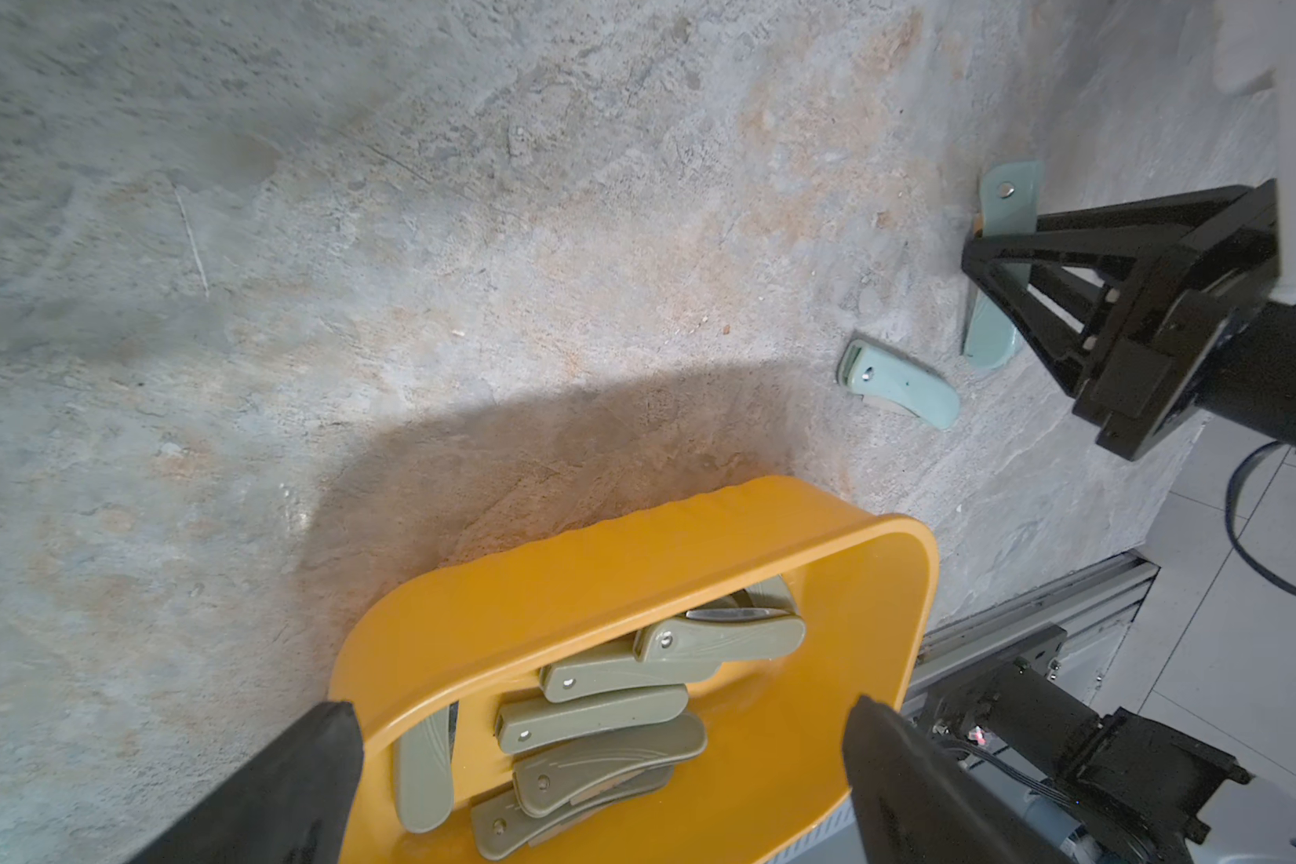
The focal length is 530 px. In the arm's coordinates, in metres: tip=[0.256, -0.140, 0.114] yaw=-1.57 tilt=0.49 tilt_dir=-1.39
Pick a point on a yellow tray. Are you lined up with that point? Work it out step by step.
Yellow tray: pixel (460, 636)
Spot straight below the gripper: (464, 474)
Gap right in the image ≈ -0.015 m
Gap up in the image ≈ -0.021 m
Image right, in the arm's axes = (cos(yaw), sin(yaw)) = (cos(-1.57), sin(-1.57)) = (0.001, -1.000)
Image up, in the arm's axes = (-sin(yaw), cos(yaw)) = (1.000, 0.001)
Move = gap right × image right + gap up × image up = -0.015 × (0.001, -1.000) + (-0.021) × (1.000, 0.001) = (-0.021, 0.015) m
Goal = tip + move = (0.256, -0.140) + (-0.021, 0.015) = (0.235, -0.125) m
Length of the move = √((-0.021)² + 0.015²) = 0.026 m
Lined up (within 0.02 m)? 0.026 ≥ 0.02, so no
